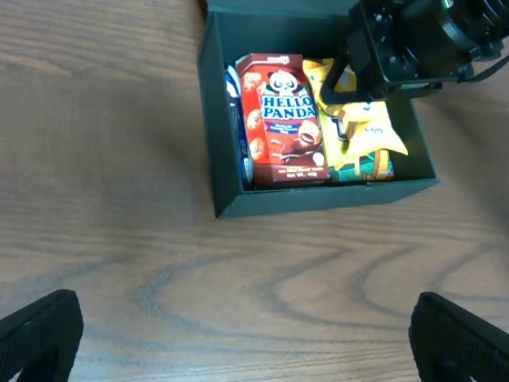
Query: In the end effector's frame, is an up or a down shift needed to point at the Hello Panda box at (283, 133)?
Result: down
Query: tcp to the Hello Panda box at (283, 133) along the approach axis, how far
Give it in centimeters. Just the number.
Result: 26.2
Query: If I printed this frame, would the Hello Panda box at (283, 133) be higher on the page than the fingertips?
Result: yes
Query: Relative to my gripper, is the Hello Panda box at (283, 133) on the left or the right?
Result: right
